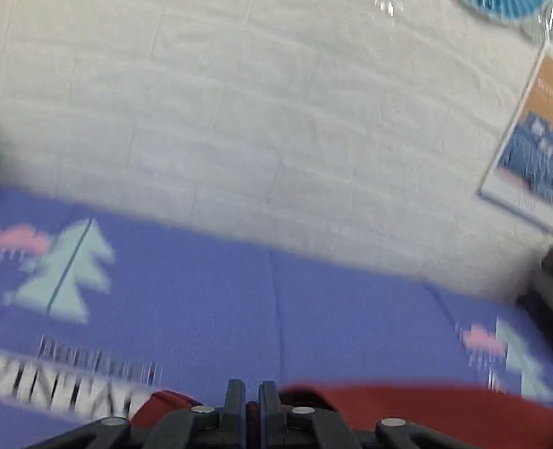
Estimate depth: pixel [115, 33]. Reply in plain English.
I'd estimate 44.6 cm.
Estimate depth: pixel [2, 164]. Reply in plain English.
I'd estimate 49.3 cm.
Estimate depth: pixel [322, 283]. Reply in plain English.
I'd estimate 50.5 cm.
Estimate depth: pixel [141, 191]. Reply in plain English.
I'd estimate 54.4 cm.
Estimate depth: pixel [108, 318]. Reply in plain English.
I'd estimate 33.6 cm.
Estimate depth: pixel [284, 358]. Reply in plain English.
I'd estimate 36.9 cm.
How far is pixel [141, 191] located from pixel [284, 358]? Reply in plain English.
Approximately 30.9 cm.
